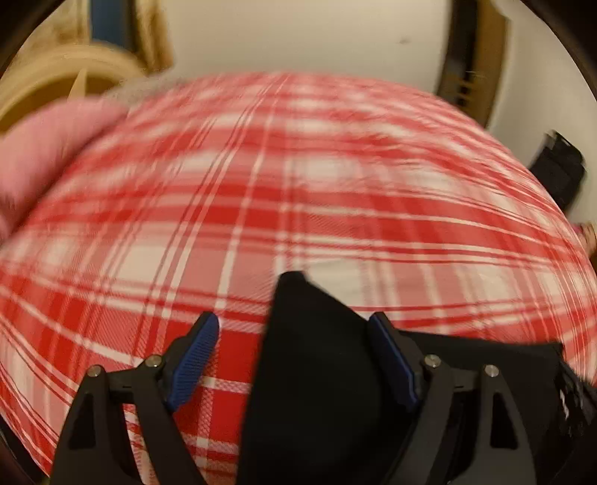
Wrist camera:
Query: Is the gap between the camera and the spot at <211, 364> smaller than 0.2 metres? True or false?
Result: true
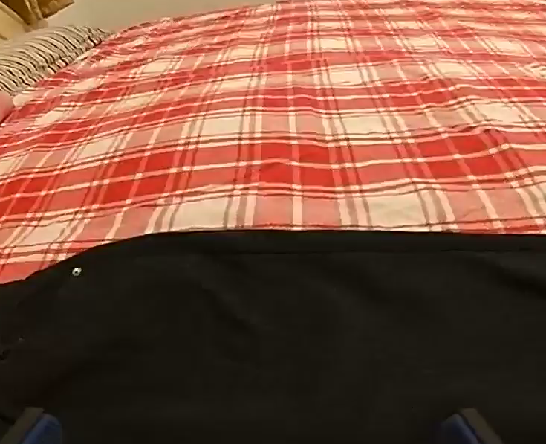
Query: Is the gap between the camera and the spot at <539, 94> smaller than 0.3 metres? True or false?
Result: false
